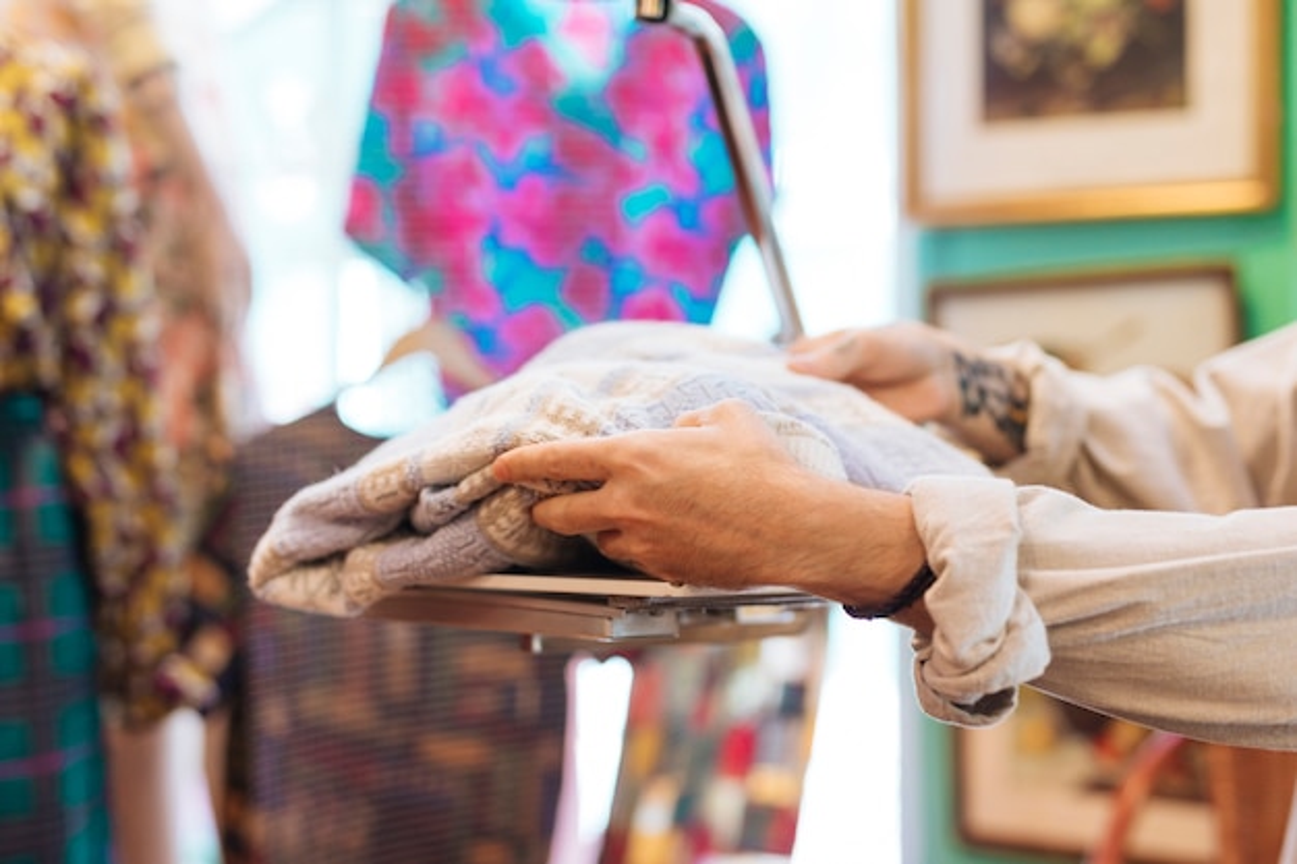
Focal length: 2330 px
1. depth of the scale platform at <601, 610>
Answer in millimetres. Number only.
1078
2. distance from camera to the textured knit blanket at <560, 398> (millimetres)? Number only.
1106
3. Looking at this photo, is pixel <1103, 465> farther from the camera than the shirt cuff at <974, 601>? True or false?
True
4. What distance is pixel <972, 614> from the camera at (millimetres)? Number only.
1053
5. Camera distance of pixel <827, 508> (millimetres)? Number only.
1076
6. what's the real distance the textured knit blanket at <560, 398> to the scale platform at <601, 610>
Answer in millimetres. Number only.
104
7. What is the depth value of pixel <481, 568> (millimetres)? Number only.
1108
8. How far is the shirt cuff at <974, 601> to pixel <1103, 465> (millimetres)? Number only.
425
